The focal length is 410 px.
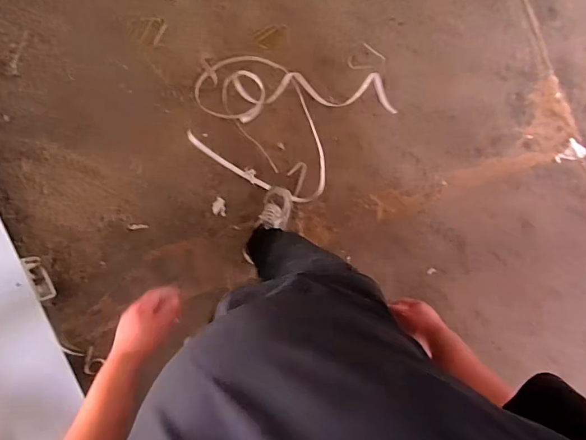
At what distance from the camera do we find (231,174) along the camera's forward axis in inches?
57.66

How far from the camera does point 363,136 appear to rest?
5.058 feet

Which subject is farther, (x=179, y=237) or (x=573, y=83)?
(x=573, y=83)

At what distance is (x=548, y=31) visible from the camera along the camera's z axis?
5.775 ft

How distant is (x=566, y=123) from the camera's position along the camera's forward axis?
66.09 inches

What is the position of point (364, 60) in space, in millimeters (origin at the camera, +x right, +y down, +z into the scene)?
(281, -628, 1609)

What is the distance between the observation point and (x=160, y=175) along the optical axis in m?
1.494

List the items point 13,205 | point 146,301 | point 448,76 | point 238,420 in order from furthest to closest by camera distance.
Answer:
point 448,76 > point 13,205 > point 146,301 > point 238,420

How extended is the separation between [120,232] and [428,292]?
3.878 ft

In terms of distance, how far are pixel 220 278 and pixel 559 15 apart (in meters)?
1.763

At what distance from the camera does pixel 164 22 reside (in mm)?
1485

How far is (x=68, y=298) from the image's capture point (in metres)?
1.467

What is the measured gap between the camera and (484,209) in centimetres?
168.0

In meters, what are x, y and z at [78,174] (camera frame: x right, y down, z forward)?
(-0.779, -0.166, 1.478)

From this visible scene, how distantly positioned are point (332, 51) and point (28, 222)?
4.109 ft

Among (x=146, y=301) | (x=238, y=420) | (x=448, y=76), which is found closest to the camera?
(x=238, y=420)

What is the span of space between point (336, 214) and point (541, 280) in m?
0.888

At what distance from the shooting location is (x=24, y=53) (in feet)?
4.779

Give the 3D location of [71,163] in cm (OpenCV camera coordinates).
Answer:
(-80.7, -20.7, 148.3)

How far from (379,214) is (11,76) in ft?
4.685

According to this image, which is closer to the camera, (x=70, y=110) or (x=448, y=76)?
(x=70, y=110)

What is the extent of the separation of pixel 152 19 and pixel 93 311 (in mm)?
1093

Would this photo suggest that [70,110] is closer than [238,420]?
No
